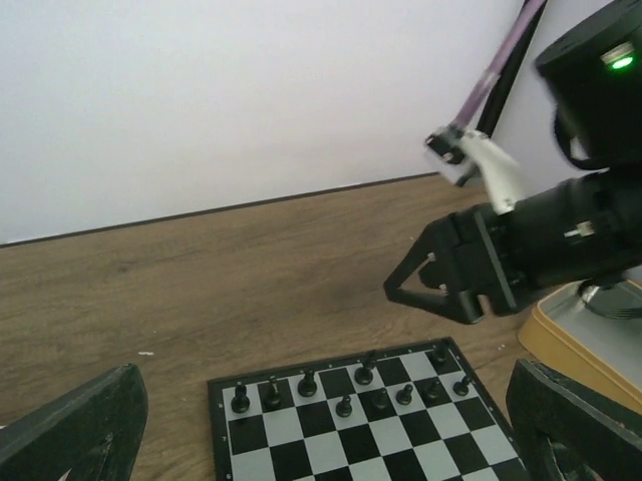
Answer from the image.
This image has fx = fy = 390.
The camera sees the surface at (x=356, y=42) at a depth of 63cm.
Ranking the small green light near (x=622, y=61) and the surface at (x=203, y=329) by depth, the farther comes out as the surface at (x=203, y=329).
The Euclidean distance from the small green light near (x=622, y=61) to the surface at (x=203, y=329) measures 43cm.
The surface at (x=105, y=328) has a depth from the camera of 43cm.
